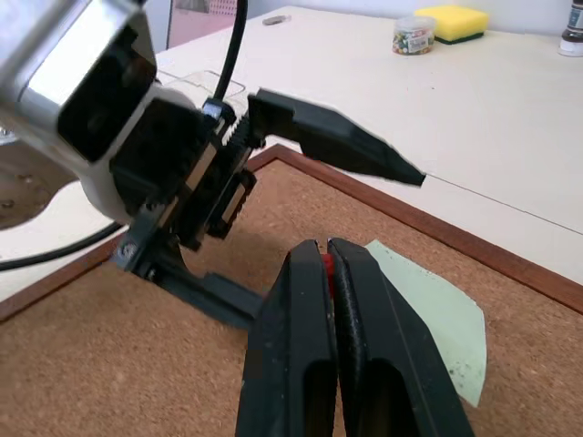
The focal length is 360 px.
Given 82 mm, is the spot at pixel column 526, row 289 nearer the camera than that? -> Nope.
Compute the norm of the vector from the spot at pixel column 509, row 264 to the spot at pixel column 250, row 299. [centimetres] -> Around 16.9 cm.
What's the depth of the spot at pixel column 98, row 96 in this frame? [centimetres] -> Around 9.9 cm.
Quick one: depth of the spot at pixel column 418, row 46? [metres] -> Around 0.505 m.
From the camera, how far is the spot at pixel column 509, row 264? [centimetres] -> Around 21.1 cm.
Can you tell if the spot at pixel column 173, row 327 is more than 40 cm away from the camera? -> Nope.
